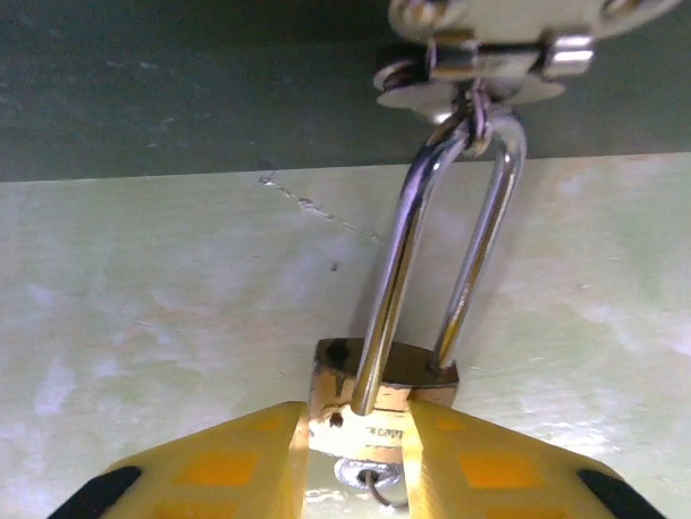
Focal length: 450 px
### distance camera the point at [530, 473]
About 6.4cm

### quick check: the silver keyhole at [373, 479] or the brass padlock at [379, 377] closer to cam?
The brass padlock

### Give the depth of the point at [556, 376] relative to the camera.
About 11.2cm

### Give an estimate of the distance between the brass padlock at [379, 377] and the silver keyhole at [373, 479].
About 4.1cm

